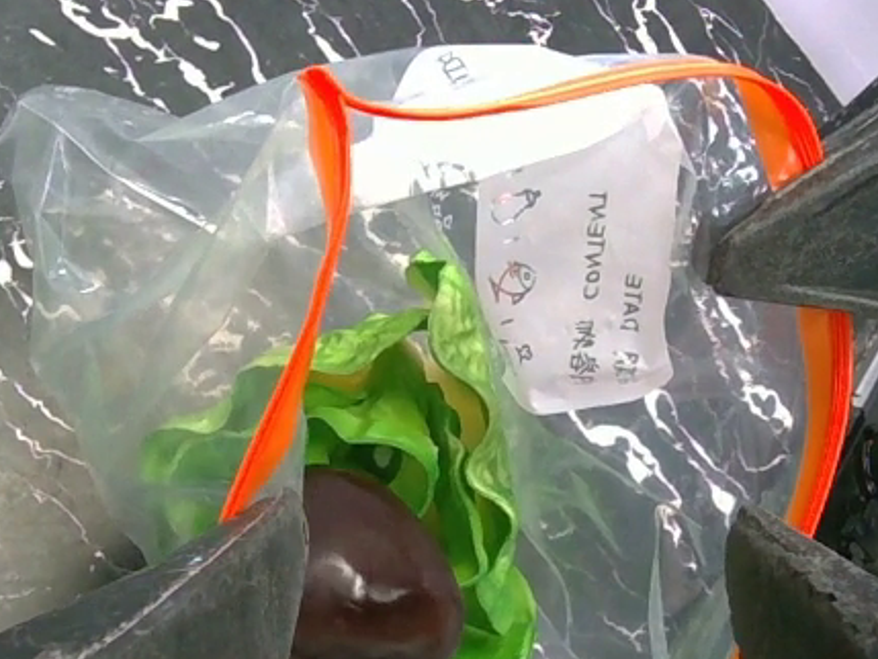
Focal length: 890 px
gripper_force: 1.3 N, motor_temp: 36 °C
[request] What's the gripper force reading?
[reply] 1.3 N
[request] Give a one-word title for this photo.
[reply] Groceries
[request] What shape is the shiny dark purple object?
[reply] Rounded, like an egg
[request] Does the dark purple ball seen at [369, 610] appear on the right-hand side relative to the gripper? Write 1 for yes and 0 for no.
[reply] 0
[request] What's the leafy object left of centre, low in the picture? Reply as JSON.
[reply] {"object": "green lettuce"}
